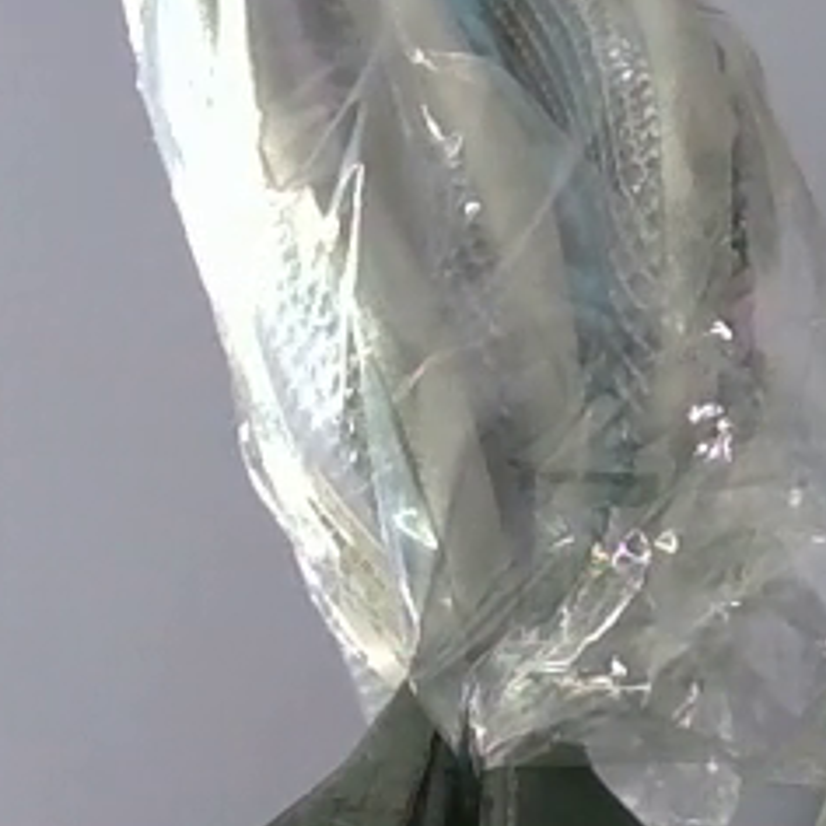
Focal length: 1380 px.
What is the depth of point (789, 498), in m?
0.129
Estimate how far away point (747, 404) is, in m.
0.128
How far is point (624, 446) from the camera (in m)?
0.126
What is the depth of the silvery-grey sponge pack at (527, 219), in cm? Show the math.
Actual span ≈ 5.7 cm
Endpoints: (225, 344), (772, 119)
Span in pixels = √((772 - 225)² + (344 - 119)²) = 591 px
Depth = focal length · actual span / span in pixels = 1380 · 5.7 / 591 = 13.3 cm
